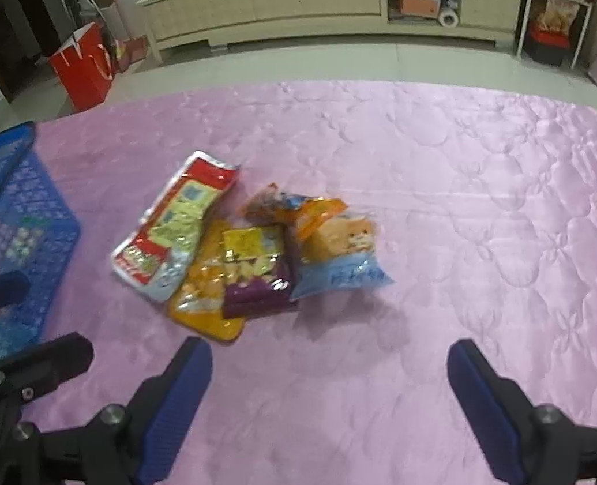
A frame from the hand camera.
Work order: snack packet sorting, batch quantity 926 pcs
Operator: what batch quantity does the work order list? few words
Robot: 926 pcs
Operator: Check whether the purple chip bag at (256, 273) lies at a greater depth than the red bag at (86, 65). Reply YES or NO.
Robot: NO.
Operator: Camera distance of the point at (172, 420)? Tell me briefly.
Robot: Estimated at 81 millimeters.
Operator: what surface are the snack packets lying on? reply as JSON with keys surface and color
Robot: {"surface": "quilted fabric cover", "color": "pink"}
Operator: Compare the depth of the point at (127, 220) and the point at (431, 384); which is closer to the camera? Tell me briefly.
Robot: The closer one is the point at (431, 384).
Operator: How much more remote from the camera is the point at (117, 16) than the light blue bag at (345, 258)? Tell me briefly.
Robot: It's 1330 millimeters farther away.
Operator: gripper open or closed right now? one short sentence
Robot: The gripper is open.
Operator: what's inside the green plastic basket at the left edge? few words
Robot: Basket is blue, not green; contents unclear.
